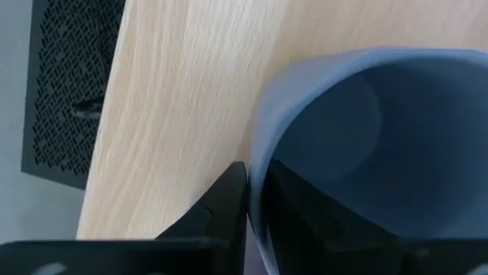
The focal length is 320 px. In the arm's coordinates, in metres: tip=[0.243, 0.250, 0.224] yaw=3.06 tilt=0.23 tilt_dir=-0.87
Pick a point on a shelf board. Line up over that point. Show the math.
Shelf board: at (182, 57)
Spot straight below the gripper: (264, 126)
Error right in the image ≈ -0.048 m
Error up in the image ≈ 0.040 m
Image right, in the arm's axes = (cos(yaw), sin(yaw)) = (cos(3.06), sin(3.06)) = (-0.997, 0.082)
Image up, in the arm's axes = (-sin(yaw), cos(yaw)) = (-0.082, -0.997)
Move = error right * image right + error up * image up = -0.048 * (-0.997, 0.082) + 0.040 * (-0.082, -0.997) = (0.045, -0.044) m
Goal = tip + move = (0.243, 0.250) + (0.045, -0.044) = (0.288, 0.206) m
Distance to move = sqrt(0.045^2 + (-0.044)^2) = 0.063 m
Lined up to begin with (within 0.02 m)? 0.063 >= 0.02, so no
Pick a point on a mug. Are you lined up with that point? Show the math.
Mug: at (380, 166)
Spot straight below the gripper: (264, 126)
Error right in the image ≈ 0.058 m
Error up in the image ≈ -0.012 m
Image right, in the arm's axes = (cos(yaw), sin(yaw)) = (cos(3.06), sin(3.06)) = (-0.997, 0.082)
Image up, in the arm's axes = (-sin(yaw), cos(yaw)) = (-0.082, -0.997)
Move = error right * image right + error up * image up = 0.058 * (-0.997, 0.082) + (-0.012) * (-0.082, -0.997) = (-0.057, 0.017) m
Goal = tip + move = (0.243, 0.250) + (-0.057, 0.017) = (0.186, 0.267) m
Distance to move = sqrt((-0.057)^2 + 0.017^2) = 0.059 m
Lined up (within 0.02 m)? 0.059 >= 0.02, so no
